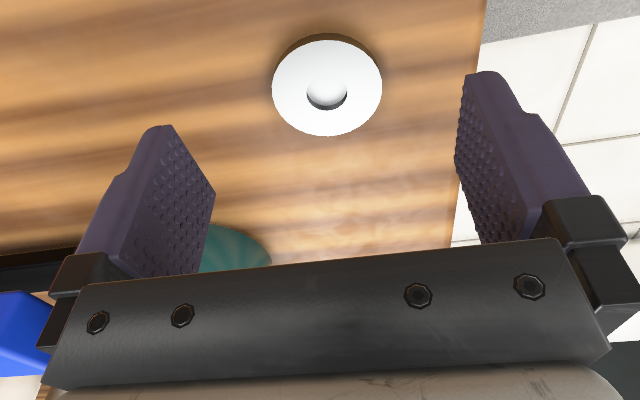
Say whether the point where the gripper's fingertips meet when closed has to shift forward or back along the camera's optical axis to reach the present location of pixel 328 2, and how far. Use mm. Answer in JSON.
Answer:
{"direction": "forward", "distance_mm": 50}

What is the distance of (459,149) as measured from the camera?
0.126 meters

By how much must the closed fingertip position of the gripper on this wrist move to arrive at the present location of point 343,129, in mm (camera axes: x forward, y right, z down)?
(102, 15, -25)

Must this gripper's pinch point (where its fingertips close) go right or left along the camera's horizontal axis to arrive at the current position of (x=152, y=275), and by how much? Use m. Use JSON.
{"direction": "left", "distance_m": 0.047}

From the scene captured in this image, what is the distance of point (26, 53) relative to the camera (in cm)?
19.9

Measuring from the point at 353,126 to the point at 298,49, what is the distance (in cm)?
6.1

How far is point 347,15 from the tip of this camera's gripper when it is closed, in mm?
93

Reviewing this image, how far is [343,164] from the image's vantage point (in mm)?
267

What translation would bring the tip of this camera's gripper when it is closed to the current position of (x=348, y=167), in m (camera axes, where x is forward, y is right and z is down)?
(0.139, 0.021, -0.004)

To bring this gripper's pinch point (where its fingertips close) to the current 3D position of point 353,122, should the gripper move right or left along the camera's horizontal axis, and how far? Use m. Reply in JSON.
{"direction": "right", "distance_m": 0.021}

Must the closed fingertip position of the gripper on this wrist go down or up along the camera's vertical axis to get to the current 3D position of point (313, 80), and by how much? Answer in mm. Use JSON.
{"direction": "up", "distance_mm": 49}

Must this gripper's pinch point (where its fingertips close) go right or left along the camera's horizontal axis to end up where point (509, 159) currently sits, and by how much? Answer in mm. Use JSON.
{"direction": "right", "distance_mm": 44}

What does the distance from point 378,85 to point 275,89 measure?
0.194ft

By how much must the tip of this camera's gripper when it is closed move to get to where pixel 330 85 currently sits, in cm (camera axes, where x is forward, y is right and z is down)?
(8.3, 0.6, -4.7)

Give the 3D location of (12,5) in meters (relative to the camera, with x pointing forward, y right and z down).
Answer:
(0.180, -0.153, -0.097)

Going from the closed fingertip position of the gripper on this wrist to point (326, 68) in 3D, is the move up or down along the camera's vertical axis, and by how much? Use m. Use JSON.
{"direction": "up", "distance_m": 0.052}

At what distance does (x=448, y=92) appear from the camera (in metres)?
0.220

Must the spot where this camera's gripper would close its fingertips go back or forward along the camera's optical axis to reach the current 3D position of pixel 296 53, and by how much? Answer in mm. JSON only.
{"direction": "forward", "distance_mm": 62}

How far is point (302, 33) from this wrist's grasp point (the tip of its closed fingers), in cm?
9.2

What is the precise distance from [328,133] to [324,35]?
0.203 ft
